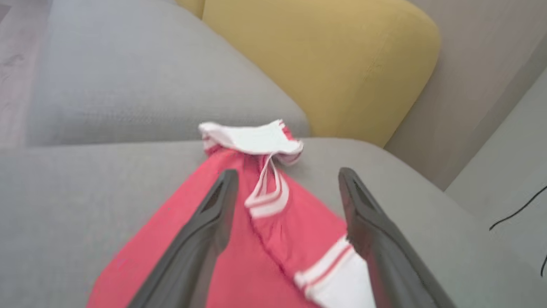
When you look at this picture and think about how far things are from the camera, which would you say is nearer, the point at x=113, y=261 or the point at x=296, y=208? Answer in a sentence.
The nearer to the camera, of the point at x=113, y=261 and the point at x=296, y=208, is the point at x=113, y=261.
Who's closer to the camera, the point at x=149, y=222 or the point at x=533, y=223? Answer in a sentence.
Between the point at x=149, y=222 and the point at x=533, y=223, the one closer to the camera is the point at x=149, y=222.
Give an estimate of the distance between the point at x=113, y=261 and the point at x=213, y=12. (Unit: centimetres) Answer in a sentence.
A straight line from the point at x=113, y=261 to the point at x=213, y=12 would be 115.1 cm long.
